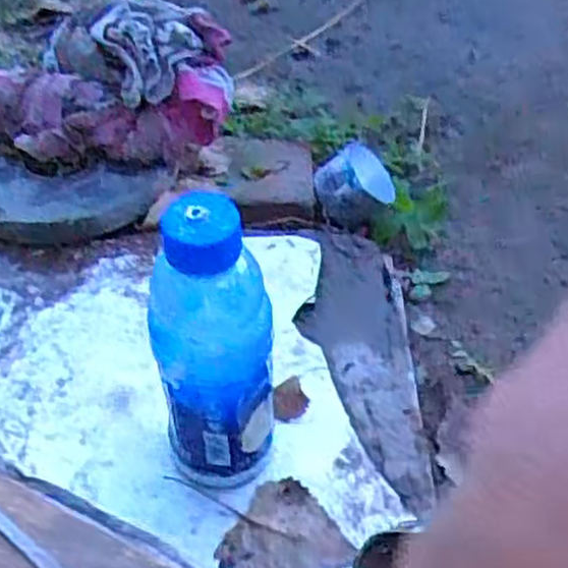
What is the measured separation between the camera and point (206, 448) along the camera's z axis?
49.5cm

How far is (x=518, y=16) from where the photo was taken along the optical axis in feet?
3.577

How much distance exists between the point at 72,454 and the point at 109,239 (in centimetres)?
21.1

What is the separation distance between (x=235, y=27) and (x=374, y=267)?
0.489 metres

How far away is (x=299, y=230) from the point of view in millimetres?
715

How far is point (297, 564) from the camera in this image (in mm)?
500

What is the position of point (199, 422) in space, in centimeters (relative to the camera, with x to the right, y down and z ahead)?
(-5.1, 8.3, 48.1)

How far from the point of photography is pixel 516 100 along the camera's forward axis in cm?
93.5

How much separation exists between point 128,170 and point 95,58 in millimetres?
100

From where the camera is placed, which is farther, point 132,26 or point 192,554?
point 132,26

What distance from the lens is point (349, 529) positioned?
1.692 ft

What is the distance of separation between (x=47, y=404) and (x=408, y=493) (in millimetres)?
264

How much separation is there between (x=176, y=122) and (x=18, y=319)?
20.9cm

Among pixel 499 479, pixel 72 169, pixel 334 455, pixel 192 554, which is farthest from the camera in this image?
pixel 72 169

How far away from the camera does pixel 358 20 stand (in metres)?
1.083

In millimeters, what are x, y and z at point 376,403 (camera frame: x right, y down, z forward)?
(67, 88, 595)

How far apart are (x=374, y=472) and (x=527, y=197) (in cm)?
40.0

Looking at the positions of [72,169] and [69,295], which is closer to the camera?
[69,295]

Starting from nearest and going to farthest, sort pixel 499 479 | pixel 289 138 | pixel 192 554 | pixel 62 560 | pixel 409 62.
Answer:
pixel 499 479, pixel 62 560, pixel 192 554, pixel 289 138, pixel 409 62

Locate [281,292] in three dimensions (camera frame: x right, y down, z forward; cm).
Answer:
(-0.2, 0.7, 65.5)

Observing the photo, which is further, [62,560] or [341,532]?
[341,532]

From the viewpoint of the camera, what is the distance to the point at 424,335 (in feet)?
2.308

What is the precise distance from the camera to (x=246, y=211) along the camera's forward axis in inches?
28.52
